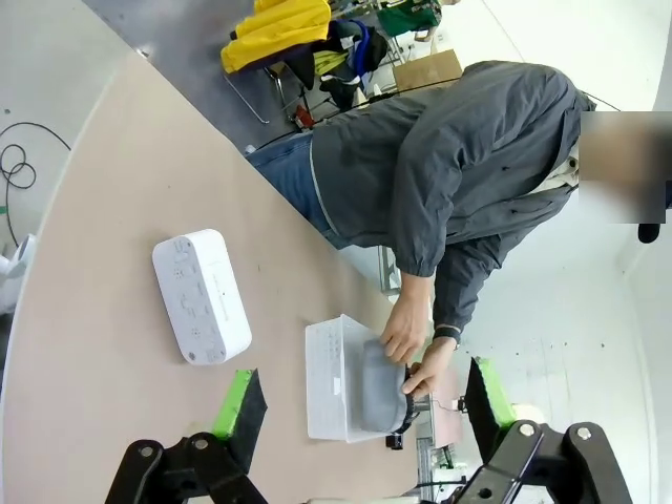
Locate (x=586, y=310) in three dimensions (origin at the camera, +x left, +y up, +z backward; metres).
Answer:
(-1.964, -0.412, -2.517)

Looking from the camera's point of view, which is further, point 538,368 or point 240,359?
point 538,368

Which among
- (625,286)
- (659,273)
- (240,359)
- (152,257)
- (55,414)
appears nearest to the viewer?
(55,414)

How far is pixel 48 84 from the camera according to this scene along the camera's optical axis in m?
1.014

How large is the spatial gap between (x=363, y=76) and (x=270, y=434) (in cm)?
225.9

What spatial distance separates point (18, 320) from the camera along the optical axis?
0.227m

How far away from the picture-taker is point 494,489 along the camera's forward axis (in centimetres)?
6.5

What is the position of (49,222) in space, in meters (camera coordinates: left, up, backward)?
(0.256, 0.032, -0.272)

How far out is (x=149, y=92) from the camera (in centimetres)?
41.4

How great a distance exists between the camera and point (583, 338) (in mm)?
2476

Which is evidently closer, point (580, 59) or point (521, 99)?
point (521, 99)

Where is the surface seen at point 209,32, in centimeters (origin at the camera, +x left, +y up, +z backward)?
(79.4, 141.8, -201.1)

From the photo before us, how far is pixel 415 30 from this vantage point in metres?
2.442

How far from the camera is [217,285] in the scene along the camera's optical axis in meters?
0.372

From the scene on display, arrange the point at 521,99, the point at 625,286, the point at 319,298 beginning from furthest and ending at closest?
the point at 625,286
the point at 319,298
the point at 521,99

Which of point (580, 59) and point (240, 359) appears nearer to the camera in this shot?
point (240, 359)

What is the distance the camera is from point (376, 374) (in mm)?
721

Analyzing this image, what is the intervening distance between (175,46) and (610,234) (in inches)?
130.77

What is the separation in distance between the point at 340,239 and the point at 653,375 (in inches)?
110.39

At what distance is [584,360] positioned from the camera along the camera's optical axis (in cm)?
242.8

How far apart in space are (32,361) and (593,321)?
3203 mm

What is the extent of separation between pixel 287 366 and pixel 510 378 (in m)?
2.702

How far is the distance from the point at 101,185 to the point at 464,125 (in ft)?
1.774
